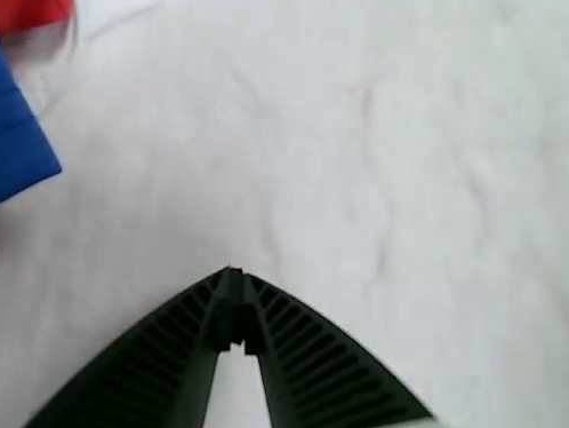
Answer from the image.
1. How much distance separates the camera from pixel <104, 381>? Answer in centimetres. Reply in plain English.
Along the camera's viewing axis, pixel <104, 381> is 8.8 centimetres out.
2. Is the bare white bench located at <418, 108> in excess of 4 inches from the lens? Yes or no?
yes
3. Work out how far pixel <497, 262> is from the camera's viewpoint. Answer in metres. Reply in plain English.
The camera is separated from pixel <497, 262> by 0.142 metres.
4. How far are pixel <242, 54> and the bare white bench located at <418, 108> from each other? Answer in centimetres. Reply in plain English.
Going straight from pixel <242, 54> to the bare white bench located at <418, 108> covers 5.1 centimetres.
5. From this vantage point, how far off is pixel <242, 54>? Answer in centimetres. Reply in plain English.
The range from the camera to pixel <242, 54> is 14.4 centimetres.
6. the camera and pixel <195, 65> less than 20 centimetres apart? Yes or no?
yes
